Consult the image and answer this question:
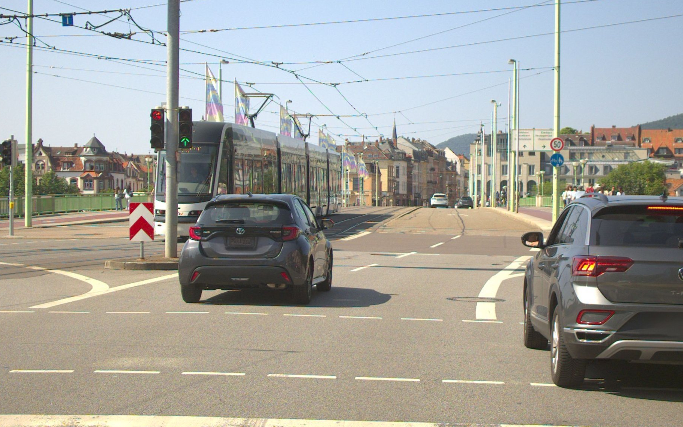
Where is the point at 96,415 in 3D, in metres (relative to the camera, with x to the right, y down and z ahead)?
(-1.66, 1.36, 8.70)

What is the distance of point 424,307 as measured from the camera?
1727 centimetres

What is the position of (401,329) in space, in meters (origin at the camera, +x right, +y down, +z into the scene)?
(0.68, 1.30, 14.55)

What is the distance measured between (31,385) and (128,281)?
11765mm

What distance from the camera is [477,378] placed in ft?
35.2

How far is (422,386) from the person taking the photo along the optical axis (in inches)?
403

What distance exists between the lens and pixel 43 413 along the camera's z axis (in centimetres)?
872

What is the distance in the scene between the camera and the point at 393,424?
8.52 m

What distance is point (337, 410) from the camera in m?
9.01

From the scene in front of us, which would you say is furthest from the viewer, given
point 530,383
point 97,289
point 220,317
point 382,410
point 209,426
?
point 97,289

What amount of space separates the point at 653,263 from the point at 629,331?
52 cm

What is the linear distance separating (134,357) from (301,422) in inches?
138

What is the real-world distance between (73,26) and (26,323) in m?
16.0

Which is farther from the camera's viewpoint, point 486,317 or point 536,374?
point 486,317

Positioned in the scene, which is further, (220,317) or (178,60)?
(178,60)

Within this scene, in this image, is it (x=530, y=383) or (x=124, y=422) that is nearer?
(x=124, y=422)

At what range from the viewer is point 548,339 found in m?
12.4

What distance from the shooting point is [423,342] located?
13.2 m

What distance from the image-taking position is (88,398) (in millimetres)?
9332

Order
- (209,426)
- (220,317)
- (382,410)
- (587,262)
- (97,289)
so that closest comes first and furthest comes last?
(209,426), (382,410), (587,262), (220,317), (97,289)

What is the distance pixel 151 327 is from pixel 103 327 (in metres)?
0.52

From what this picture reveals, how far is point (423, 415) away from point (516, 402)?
3.25ft

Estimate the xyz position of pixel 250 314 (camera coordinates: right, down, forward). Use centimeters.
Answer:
(-111, 122, 1561)
